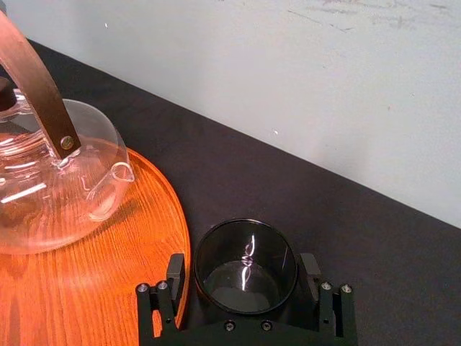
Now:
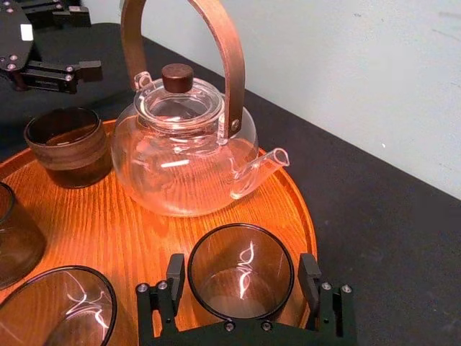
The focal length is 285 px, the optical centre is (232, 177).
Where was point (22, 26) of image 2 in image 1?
out of view
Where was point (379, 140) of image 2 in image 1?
[270, 128]
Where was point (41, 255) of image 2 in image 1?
out of view
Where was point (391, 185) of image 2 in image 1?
[283, 174]
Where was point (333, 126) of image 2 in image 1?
[227, 118]
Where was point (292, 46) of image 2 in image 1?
[170, 37]
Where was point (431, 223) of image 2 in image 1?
[319, 209]
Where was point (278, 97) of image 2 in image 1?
[171, 93]
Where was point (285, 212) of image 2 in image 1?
[166, 223]
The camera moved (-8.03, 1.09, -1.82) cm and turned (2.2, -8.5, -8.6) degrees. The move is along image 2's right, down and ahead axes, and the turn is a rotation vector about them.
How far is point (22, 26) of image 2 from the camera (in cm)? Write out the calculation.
In image 1: out of view, so can't triangulate
Estimated depth ~ 25.8 cm
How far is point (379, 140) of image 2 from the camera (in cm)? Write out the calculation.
In image 1: (270, 128)
Lens distortion: small
With the camera's turn undone = (270, 128) rotated by (-2.2, 8.5, 8.6) degrees = (320, 147)
Disparity in x = 320 - 379 = -59 px
Pixels from centre = 320 - 232 = 88 px
Depth = (focal length * move right - pixels from centre * move ahead) / disparity = (285 * (-8.03) - 88 * (-1.82)) / (-59) = (-2288.55 - (-160.16)) / (-59) = -2128.39 / (-59) = 36.1 cm
